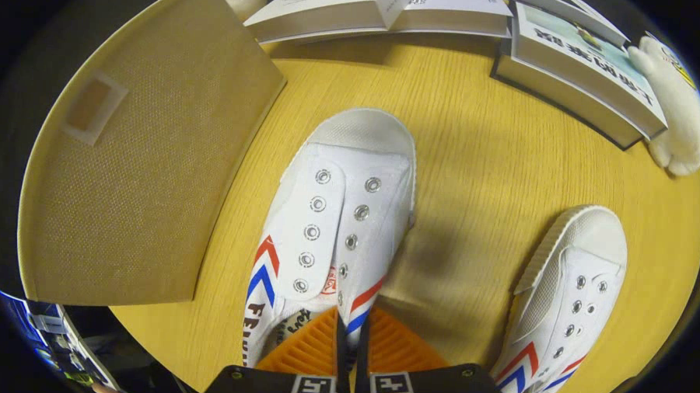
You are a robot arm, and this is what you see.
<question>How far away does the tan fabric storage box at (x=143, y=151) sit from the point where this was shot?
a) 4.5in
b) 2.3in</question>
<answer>a)</answer>
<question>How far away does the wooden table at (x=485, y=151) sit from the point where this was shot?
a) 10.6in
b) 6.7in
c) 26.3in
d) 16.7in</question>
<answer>b)</answer>
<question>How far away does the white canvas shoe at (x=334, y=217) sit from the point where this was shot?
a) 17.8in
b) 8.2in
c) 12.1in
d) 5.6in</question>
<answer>d)</answer>
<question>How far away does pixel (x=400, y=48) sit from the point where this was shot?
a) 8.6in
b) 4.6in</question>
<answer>a)</answer>
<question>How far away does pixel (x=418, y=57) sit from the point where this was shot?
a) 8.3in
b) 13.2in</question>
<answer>a)</answer>
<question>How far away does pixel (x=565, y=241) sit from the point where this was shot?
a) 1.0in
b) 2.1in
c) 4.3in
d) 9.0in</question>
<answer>c)</answer>
